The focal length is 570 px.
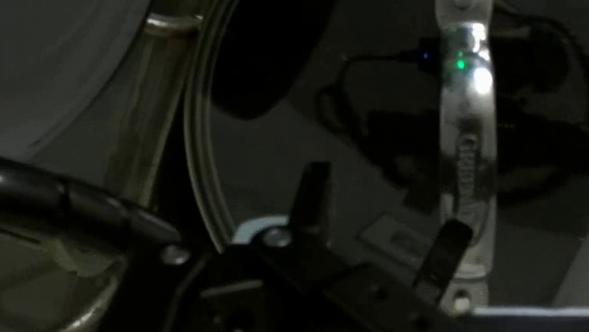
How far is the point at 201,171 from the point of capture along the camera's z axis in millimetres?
230

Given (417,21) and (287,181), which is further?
(287,181)

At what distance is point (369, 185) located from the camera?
230mm

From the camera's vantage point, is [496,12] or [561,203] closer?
[496,12]

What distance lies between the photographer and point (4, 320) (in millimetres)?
299

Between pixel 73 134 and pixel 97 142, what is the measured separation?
10mm

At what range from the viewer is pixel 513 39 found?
0.204 m

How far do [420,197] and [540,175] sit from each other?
5.0 cm

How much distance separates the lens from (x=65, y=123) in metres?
0.169

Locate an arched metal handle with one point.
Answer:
(468, 101)

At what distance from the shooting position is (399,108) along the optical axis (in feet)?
0.713

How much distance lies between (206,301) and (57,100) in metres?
0.103

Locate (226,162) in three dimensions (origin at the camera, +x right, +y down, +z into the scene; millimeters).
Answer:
(-26, -2, 232)

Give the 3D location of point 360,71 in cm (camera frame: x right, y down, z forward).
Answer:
(2.5, -3.6, 21.4)

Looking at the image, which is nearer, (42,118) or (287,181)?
(42,118)

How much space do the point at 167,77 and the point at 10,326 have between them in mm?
153

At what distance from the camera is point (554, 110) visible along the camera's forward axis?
8.35 inches

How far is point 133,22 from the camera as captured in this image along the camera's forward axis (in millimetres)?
157
